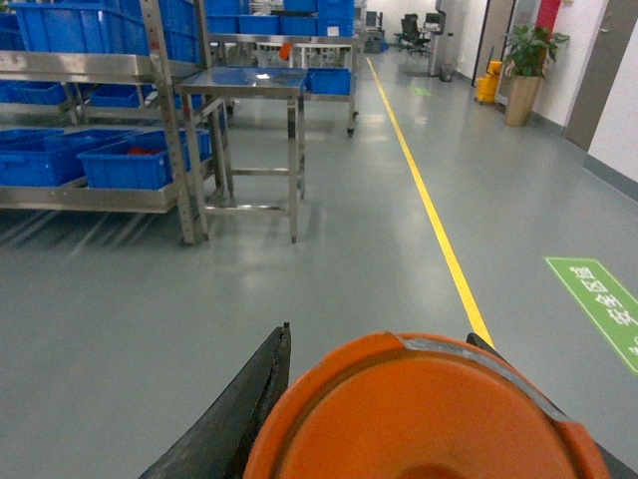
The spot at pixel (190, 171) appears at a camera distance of 2.08 metres.
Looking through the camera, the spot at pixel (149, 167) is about 1.75 metres away.
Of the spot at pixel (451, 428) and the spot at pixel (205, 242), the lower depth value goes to the spot at pixel (451, 428).
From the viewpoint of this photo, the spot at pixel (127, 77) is 1.52 metres away.
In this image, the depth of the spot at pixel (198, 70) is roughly 2.12 metres.
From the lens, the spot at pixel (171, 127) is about 1.74 metres away.
